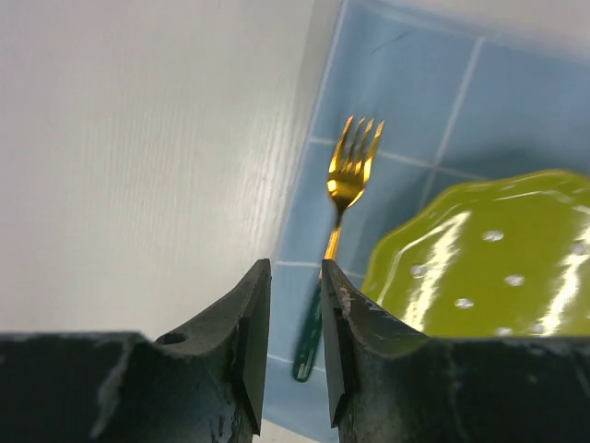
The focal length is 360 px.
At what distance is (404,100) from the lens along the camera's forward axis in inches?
8.13

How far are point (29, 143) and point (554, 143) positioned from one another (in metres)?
0.342

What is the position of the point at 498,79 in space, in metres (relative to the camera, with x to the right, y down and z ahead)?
(0.109, -0.077, 0.196)

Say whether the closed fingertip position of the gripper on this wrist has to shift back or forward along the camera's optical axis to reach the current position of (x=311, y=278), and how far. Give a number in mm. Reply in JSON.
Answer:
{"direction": "forward", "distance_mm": 99}

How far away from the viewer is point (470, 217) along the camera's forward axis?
20.8 cm

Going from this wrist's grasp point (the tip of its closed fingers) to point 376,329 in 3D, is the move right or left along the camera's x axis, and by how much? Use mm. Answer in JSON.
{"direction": "right", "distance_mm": 19}

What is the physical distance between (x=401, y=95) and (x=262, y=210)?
0.367 feet

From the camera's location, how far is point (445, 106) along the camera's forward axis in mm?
204

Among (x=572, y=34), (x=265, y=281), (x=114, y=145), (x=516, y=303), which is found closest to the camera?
(x=265, y=281)

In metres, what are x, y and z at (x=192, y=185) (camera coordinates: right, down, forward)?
(-0.074, -0.024, 0.244)

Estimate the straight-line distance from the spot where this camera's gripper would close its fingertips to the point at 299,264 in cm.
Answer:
9.8

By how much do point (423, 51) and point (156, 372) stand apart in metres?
0.210

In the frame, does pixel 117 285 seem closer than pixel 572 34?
No

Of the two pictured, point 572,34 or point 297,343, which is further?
point 297,343

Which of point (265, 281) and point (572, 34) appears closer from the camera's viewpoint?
point (265, 281)

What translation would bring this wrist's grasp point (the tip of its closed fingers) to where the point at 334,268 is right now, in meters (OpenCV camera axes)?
(0.015, -0.002, -0.017)

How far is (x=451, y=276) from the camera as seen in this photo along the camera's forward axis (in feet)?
0.732

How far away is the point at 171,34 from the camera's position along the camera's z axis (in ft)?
0.710

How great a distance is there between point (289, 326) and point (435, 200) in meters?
0.136

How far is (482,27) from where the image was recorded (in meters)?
0.190

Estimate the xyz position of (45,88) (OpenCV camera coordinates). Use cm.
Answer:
(-17.2, -8.9, 23.9)

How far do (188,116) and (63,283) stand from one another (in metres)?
0.178

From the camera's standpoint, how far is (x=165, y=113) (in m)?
0.232

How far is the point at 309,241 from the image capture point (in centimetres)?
24.0

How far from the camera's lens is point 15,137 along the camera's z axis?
25.4 cm

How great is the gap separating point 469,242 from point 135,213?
0.225 meters

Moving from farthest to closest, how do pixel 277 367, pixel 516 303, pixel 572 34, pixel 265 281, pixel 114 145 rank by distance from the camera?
pixel 277 367, pixel 114 145, pixel 516 303, pixel 572 34, pixel 265 281
